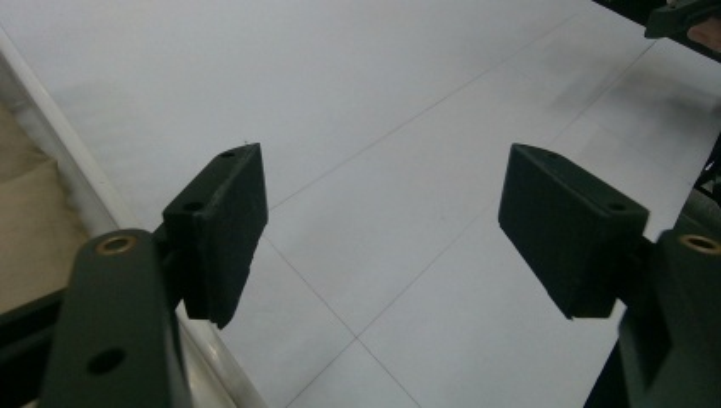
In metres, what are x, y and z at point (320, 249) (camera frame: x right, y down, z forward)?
(-0.024, 0.027, 0.220)

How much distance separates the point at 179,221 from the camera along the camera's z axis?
75mm

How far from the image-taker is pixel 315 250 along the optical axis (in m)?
0.219

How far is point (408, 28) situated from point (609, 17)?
0.952 feet

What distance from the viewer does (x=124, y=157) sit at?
23.2cm

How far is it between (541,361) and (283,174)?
7.54 inches

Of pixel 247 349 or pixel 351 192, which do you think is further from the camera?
pixel 351 192

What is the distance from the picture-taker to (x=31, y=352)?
63 millimetres

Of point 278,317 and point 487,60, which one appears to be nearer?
point 278,317

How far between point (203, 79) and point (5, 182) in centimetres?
14.0

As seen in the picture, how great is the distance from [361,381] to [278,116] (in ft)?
0.631

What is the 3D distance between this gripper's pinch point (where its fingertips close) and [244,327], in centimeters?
12.2

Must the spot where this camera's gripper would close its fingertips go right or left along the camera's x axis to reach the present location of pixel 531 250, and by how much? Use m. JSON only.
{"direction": "right", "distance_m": 0.042}

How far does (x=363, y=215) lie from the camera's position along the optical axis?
240mm

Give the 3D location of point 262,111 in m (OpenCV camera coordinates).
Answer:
(-0.074, -0.070, 0.279)

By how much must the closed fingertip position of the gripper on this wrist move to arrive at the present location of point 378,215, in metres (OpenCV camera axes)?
(0.007, 0.012, 0.134)

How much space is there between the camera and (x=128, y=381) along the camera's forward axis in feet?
0.153

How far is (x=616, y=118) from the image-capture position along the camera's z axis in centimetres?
35.2

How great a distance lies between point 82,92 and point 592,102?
0.437 metres

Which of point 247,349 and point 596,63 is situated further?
point 596,63

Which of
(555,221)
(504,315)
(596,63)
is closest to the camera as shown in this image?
(555,221)

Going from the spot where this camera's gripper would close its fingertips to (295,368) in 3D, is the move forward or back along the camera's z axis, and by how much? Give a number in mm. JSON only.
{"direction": "forward", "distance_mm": 72}

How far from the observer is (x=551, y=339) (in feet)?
0.697

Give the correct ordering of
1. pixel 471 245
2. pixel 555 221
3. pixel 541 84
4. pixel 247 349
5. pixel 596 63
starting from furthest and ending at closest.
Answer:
pixel 596 63 > pixel 541 84 > pixel 471 245 > pixel 247 349 > pixel 555 221

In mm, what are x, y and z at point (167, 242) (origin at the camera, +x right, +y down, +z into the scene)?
(-41, 8, 78)

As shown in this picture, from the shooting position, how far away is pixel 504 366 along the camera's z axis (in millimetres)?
198

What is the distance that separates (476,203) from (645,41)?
1.257ft
